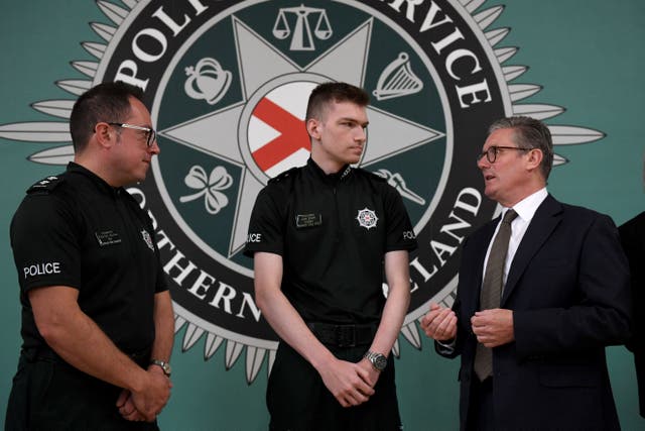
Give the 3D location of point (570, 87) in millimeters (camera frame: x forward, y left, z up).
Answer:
(3311, -1250, 644)

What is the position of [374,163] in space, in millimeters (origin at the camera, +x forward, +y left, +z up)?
(3324, -262, 265)

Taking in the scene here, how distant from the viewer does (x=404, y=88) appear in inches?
131

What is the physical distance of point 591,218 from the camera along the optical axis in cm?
206

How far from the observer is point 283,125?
11.0 feet

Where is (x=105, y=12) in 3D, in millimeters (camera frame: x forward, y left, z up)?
(3381, 1116, 1041)

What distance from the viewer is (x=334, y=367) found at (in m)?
2.23

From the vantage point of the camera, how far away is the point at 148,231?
86.4 inches

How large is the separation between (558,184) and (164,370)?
218cm

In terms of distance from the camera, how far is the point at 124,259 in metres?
1.94

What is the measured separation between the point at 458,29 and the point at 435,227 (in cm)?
101

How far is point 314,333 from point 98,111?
1.04 metres

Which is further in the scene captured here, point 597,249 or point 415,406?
point 415,406

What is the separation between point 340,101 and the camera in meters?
2.57

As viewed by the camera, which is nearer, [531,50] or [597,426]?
[597,426]

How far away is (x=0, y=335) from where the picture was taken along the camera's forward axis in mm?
3266

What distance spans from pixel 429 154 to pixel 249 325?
124 cm

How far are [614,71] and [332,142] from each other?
1705mm

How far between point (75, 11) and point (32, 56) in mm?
315

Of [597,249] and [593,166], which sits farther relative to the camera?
[593,166]

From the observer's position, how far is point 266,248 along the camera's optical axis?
2410 mm
